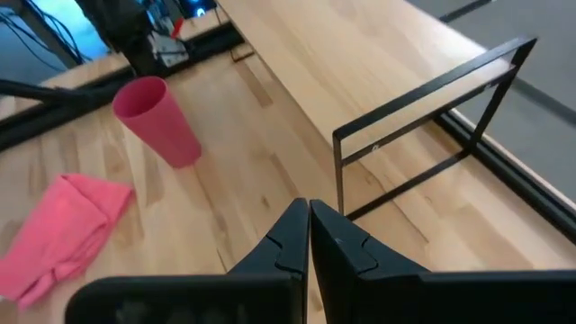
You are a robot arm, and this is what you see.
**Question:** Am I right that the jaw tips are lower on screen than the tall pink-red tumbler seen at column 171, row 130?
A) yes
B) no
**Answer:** A

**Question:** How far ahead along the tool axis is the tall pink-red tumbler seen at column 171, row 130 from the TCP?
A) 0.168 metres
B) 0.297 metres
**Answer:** B

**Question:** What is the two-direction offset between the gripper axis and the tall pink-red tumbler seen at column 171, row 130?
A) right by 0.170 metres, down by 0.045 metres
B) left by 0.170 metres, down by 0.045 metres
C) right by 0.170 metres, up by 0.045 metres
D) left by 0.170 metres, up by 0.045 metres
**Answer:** B

